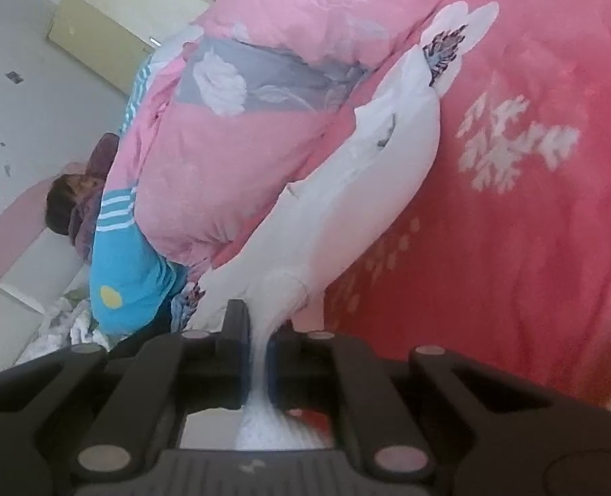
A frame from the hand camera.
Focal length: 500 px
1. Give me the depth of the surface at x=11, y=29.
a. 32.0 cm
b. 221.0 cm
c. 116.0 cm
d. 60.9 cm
b
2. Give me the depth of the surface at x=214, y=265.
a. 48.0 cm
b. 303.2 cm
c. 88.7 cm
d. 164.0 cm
c
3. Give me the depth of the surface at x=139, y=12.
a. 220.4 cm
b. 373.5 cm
a
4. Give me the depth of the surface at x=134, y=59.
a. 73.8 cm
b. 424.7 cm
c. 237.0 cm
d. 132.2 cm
c
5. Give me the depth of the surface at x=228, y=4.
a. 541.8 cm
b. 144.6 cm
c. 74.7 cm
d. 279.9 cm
c
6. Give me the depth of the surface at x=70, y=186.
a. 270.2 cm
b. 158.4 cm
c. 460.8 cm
b
